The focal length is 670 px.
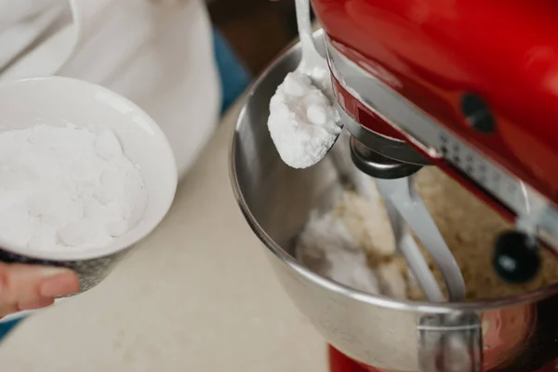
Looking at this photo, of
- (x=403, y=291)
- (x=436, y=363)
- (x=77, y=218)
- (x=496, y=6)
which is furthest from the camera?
(x=403, y=291)

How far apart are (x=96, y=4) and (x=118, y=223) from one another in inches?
9.3

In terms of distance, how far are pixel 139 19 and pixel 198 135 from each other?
143 millimetres

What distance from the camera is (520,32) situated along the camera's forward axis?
275mm

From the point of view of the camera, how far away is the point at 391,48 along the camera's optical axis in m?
0.31

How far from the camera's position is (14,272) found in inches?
15.1

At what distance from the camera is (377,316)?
1.23 feet

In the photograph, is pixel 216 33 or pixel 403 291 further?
pixel 216 33

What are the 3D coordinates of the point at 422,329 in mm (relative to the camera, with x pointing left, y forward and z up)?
(-79, 365, -79)

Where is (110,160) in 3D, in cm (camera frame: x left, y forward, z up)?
(12, 47, 2)

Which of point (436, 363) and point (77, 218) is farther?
point (77, 218)

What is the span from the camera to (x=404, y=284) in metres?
0.57

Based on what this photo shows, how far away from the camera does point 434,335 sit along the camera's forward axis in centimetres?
36

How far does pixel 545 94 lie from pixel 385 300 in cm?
14

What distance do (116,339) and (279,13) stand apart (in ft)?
3.16

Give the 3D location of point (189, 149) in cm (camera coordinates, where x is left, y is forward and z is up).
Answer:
(10, 74, 4)

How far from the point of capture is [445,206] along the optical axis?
1.93 feet

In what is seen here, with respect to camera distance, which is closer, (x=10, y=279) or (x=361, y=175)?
(x=10, y=279)

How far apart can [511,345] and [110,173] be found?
0.94 ft

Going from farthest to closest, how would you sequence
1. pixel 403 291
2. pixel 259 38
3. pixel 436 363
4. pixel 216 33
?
pixel 259 38, pixel 216 33, pixel 403 291, pixel 436 363

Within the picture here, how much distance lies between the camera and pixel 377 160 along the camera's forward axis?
0.41 m

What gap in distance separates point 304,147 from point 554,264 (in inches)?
8.8

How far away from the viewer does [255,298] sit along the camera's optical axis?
595 mm
